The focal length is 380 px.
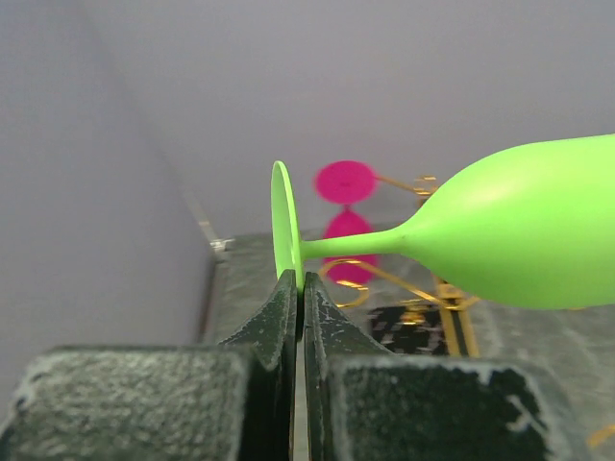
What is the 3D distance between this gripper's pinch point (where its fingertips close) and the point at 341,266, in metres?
0.386

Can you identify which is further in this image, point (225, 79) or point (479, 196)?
point (225, 79)

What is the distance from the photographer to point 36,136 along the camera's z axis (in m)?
0.359

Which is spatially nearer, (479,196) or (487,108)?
(479,196)

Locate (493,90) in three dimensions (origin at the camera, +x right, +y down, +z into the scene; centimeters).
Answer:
(27.1, -20.6, 54.1)

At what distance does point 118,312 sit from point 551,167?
47.1 cm

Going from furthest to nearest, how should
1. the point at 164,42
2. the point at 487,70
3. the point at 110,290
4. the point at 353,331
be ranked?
the point at 487,70 > the point at 164,42 > the point at 110,290 > the point at 353,331

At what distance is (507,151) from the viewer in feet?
0.536

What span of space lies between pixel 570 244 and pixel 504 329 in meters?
0.529

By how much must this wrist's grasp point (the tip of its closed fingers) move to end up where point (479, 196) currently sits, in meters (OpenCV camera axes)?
(0.068, -0.033, 0.001)

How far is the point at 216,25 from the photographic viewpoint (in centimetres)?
46.8

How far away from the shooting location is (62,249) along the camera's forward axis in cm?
38.1

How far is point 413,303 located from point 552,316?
21.7cm

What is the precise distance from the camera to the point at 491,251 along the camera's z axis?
0.147 meters

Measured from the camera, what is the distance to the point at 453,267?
6.19 inches

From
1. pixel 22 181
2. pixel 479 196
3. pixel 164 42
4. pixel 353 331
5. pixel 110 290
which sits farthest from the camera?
pixel 164 42

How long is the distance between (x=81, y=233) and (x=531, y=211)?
1.401 ft

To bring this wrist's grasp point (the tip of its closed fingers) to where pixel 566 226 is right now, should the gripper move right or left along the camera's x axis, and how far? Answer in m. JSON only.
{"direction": "right", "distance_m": 0.095}

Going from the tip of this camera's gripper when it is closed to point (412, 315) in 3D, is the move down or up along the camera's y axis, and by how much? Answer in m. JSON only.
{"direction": "down", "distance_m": 0.116}

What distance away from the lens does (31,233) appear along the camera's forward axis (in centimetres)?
34.4

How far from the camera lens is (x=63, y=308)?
0.374m

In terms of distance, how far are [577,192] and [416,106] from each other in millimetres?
461

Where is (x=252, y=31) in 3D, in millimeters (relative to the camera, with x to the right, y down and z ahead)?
(-69, -256, 474)

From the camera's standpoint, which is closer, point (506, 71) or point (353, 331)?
point (353, 331)

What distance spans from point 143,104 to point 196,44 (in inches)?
4.99

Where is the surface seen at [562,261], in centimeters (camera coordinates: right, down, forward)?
(9.7, 1.1, 14.1)

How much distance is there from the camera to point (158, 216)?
1.903 ft
